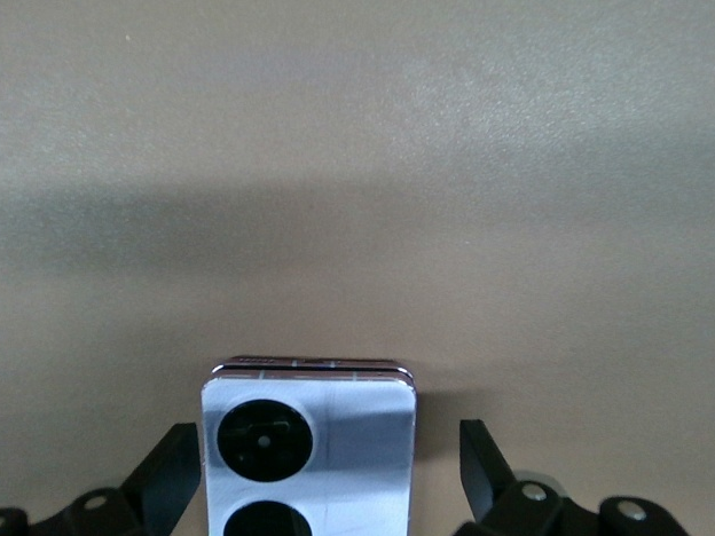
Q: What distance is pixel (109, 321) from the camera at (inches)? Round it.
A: 6
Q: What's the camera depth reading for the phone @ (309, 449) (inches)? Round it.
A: 6
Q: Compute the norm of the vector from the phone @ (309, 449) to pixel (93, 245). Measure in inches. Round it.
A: 4
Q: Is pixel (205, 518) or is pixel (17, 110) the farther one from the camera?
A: pixel (205, 518)
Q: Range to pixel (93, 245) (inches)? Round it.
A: 6
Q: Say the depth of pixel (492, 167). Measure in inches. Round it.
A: 6
